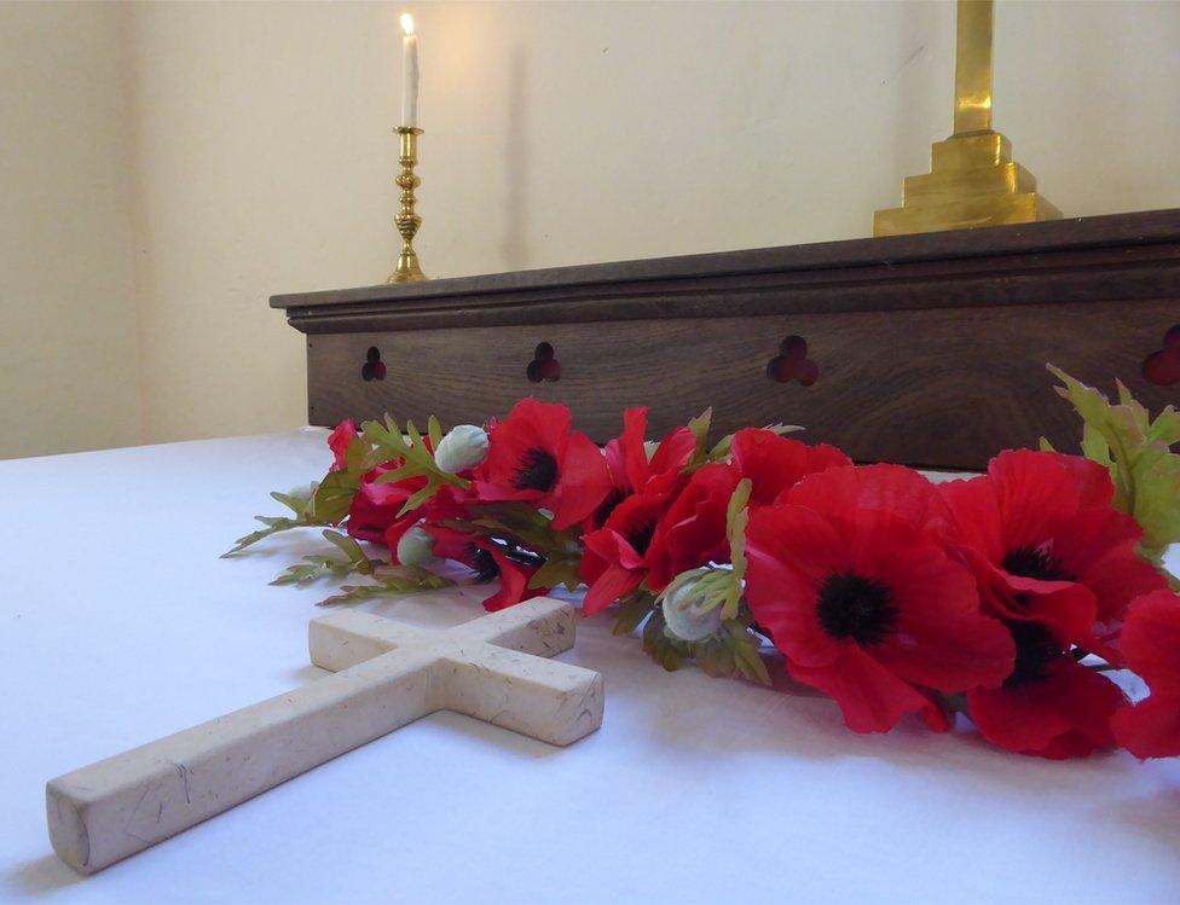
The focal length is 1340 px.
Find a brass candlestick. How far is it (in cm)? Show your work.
Location: (406, 208)
Opposite edges: (406, 282), (409, 126)
Apparent size = sqrt((409 - 406)^2 + (282 - 126)^2) = 156 px
True size: about 18.0 cm
Depth = focal length * true size / apparent size = 1340 * 18.0 / 156 = 154.6 cm
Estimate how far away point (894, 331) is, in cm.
95.4
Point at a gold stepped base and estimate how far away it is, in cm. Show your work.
Location: (967, 189)
Opposite edges: (873, 215), (1033, 177)
Apparent size = sqrt((1033 - 873)^2 + (215 - 177)^2) = 164 px
True size: about 12.9 cm
Depth = focal length * true size / apparent size = 1340 * 12.9 / 164 = 105.4 cm
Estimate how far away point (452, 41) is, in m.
1.673
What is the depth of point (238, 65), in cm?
203.2
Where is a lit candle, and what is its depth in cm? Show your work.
Location: (409, 73)
Opposite edges: (406, 12), (410, 126)
Apparent size = sqrt((410 - 406)^2 + (126 - 12)^2) = 114 px
True size: about 12.4 cm
Depth = focal length * true size / apparent size = 1340 * 12.4 / 114 = 145.8 cm
